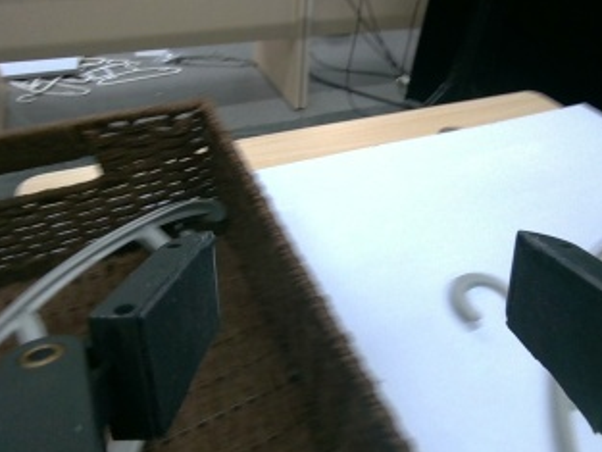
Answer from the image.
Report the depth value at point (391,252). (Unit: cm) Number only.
39.6

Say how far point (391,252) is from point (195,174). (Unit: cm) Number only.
19.3

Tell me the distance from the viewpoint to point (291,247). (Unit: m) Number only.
0.229

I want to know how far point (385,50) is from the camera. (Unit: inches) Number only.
78.6

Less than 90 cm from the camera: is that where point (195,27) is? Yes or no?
No.

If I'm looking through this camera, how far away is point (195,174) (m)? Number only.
0.365

